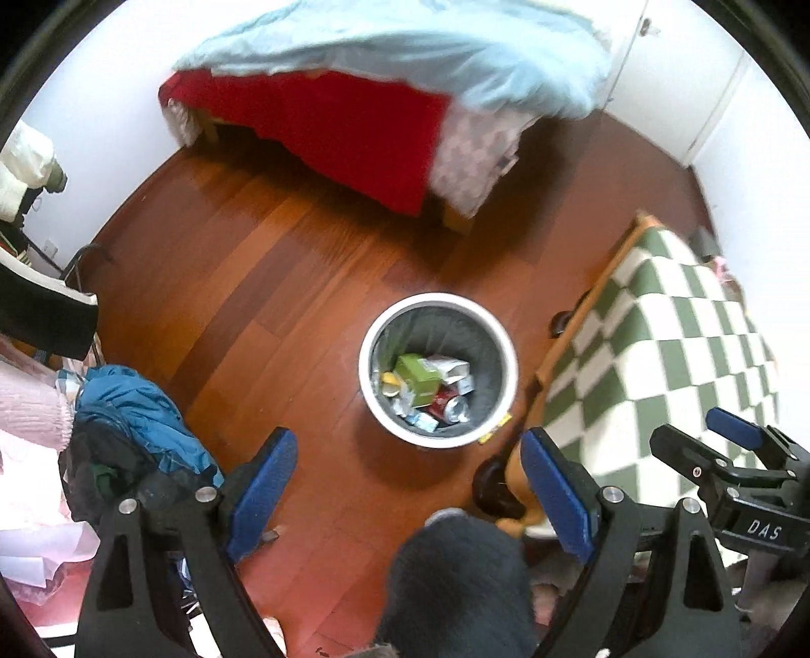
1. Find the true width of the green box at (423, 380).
Roughly 68 mm
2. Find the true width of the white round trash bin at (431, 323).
Roughly 243 mm
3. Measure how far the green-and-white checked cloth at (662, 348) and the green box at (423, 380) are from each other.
Roughly 407 mm
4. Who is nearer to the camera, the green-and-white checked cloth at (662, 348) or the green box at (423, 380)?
The green-and-white checked cloth
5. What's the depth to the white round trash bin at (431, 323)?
Roughly 549 mm
